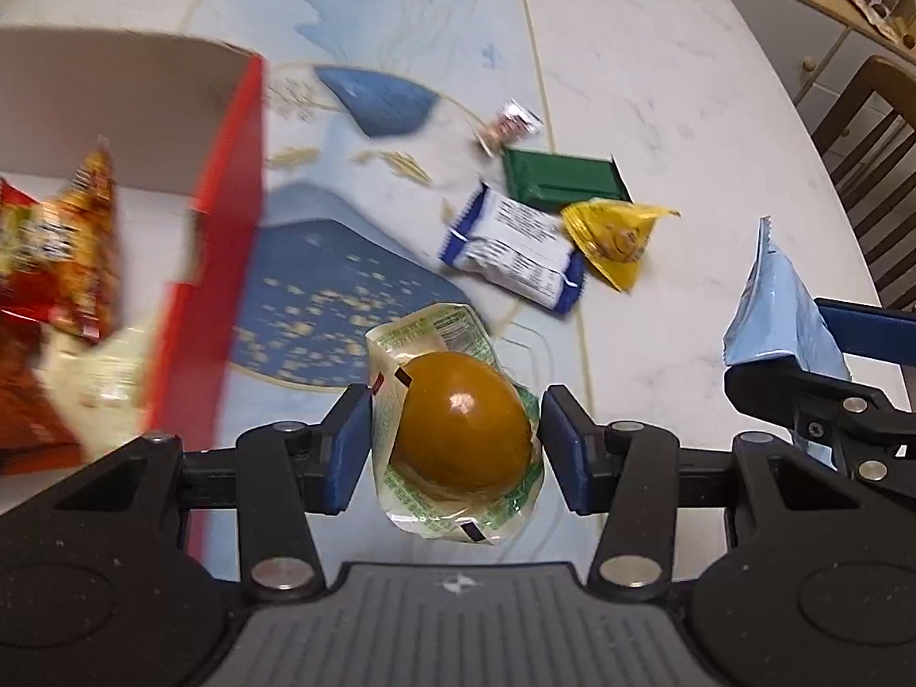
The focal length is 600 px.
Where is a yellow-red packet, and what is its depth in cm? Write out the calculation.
Location: (611, 230)
Endpoints: (573, 203), (645, 249)
Apparent size = sqrt((645 - 573)**2 + (249 - 203)**2) = 85 px
Actual size ~ 5.1 cm
Distance from the camera = focal length * actual size / apparent size = 600 * 5.1 / 85 = 36.0 cm
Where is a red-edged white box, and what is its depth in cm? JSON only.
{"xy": [12, 94], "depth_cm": 24.9}
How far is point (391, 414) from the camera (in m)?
0.141
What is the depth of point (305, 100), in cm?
38.8
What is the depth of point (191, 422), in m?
0.200
